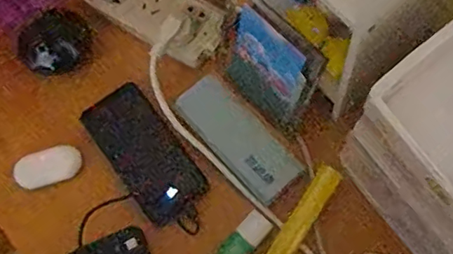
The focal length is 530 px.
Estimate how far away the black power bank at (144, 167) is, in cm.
59.8
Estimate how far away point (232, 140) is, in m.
0.588
